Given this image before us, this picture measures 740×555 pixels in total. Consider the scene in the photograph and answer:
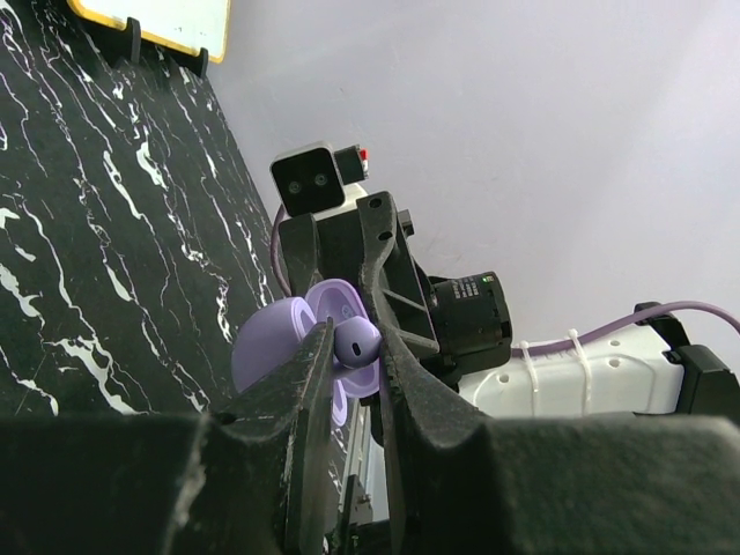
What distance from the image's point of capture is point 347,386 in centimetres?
16.0

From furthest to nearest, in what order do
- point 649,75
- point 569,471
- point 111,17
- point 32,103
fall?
point 649,75 > point 111,17 > point 32,103 > point 569,471

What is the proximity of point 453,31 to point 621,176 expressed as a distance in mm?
297

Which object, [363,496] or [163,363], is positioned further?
[363,496]

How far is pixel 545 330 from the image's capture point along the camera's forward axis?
698mm

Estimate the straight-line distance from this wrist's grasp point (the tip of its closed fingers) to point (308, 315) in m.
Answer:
0.019

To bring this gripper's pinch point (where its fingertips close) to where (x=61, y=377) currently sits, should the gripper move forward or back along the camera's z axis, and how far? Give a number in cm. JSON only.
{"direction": "forward", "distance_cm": 8.0}

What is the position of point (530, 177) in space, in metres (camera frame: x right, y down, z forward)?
(0.233, -0.143, 0.626)

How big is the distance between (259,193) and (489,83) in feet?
1.117

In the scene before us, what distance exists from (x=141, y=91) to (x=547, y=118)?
48.8 cm

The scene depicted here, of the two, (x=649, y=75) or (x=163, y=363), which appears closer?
(x=163, y=363)

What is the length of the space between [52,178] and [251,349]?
208 millimetres

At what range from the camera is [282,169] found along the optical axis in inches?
11.48

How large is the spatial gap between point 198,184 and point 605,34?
526 millimetres

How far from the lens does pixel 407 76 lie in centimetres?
60.0

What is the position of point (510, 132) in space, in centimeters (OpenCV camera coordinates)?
(20.1, -20.0, 61.0)

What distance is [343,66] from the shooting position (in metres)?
0.602

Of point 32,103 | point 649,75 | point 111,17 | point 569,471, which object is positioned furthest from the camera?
point 649,75

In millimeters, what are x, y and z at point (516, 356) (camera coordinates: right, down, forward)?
(126, 62, 368)

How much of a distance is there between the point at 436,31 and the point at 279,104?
228 millimetres

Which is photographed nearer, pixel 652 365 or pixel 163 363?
pixel 163 363

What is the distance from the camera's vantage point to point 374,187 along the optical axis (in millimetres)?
650

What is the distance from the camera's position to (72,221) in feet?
0.891

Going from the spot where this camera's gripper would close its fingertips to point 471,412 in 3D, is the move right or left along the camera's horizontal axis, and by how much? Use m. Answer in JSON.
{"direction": "right", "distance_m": 0.021}

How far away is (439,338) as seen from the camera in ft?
1.072

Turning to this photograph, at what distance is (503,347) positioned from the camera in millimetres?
333

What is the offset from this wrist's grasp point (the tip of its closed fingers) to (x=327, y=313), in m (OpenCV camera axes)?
(-0.011, -0.007, 0.019)
